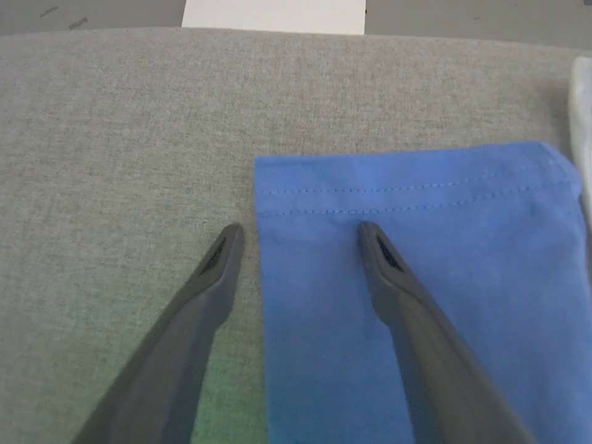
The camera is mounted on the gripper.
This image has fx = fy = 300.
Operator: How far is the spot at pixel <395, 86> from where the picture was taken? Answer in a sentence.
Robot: Looking through the camera, the spot at pixel <395, 86> is about 5.1 inches away.
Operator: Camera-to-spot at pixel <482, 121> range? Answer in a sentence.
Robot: The spot at pixel <482, 121> is at a depth of 5.0 inches.
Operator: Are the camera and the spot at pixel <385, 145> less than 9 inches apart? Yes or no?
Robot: Yes
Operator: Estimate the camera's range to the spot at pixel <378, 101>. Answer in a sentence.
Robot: The spot at pixel <378, 101> has a depth from the camera of 5.0 inches.
